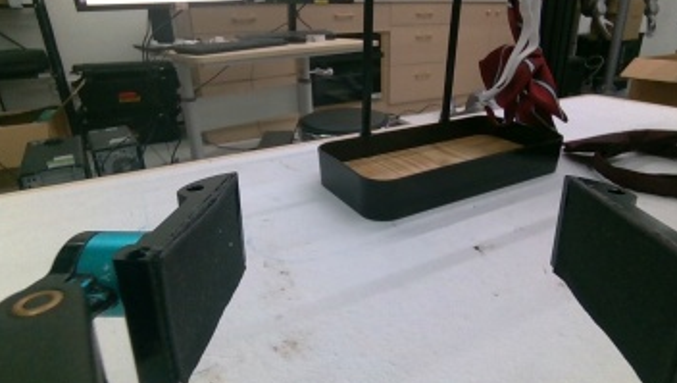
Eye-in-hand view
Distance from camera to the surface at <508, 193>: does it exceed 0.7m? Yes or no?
no
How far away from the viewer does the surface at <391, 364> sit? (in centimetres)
approx. 17.5cm
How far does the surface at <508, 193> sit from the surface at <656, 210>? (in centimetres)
approx. 10.5cm
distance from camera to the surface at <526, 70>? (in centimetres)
approx. 36.2cm
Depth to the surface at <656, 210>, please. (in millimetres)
approx. 298mm
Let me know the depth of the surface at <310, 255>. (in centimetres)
approx. 26.1cm
